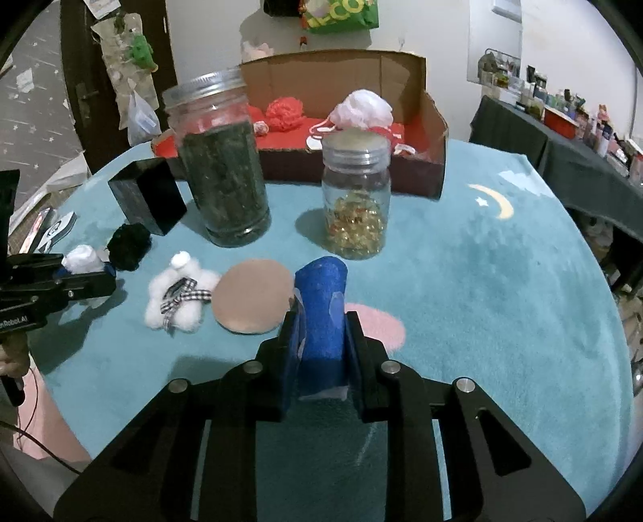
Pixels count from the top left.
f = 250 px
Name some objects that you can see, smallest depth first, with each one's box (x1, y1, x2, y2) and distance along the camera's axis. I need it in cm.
1. glass jar: [163, 67, 270, 247]; 11.9 cm
2. glass jar: [322, 128, 391, 259]; 13.3 cm
3. white fluffy toy: [145, 251, 220, 332]; 14.0 cm
4. round beige disc: [211, 259, 294, 334]; 14.1 cm
5. black pom pom: [107, 223, 152, 271]; 16.9 cm
6. black box: [109, 159, 187, 235]; 17.5 cm
7. red pom pom: [266, 97, 304, 132]; 35.0 cm
8. open cardboard box: [241, 50, 448, 199]; 36.8 cm

